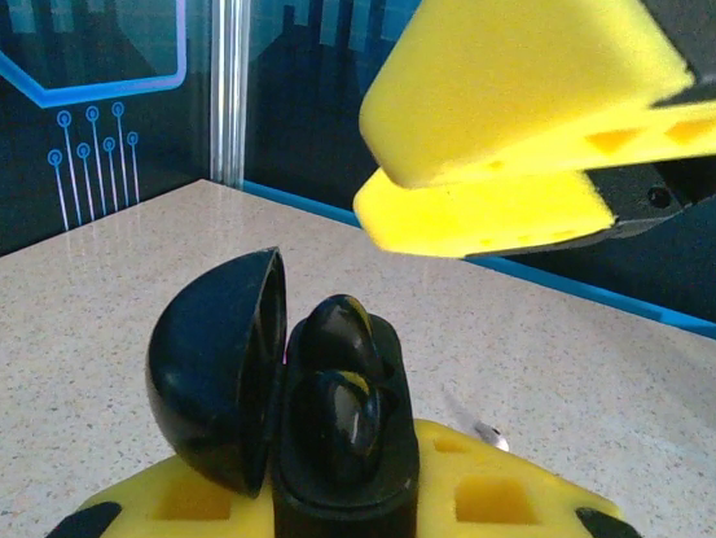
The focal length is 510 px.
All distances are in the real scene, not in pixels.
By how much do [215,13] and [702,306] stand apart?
722 mm

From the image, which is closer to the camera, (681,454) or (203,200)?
(681,454)

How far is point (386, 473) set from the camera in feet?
0.208

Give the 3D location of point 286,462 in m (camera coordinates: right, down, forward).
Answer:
(-0.009, 0.025, 0.064)

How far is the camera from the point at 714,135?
71mm

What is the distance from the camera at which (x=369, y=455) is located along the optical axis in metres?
0.063

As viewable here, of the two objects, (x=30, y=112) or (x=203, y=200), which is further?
(x=203, y=200)

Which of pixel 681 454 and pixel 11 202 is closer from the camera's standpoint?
pixel 681 454

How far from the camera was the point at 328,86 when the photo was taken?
69.1 centimetres

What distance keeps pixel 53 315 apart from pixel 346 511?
18.12 inches

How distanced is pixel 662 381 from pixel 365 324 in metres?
0.492

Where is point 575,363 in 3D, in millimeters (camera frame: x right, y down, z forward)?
(205, 89, 483)

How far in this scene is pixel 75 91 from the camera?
1.745 feet

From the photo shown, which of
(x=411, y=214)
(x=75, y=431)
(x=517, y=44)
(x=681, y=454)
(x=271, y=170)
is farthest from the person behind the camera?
(x=271, y=170)

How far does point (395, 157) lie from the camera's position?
75 millimetres

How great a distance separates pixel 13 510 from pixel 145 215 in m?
0.411

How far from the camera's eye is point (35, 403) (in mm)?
348

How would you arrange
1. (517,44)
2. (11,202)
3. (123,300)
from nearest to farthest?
(517,44), (123,300), (11,202)

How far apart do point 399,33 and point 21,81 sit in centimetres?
42.4

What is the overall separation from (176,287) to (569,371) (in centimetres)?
38.6

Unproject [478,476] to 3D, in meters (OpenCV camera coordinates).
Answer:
(0.016, 0.028, 0.069)

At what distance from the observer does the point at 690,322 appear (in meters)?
0.610

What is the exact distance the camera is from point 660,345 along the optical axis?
0.532 m
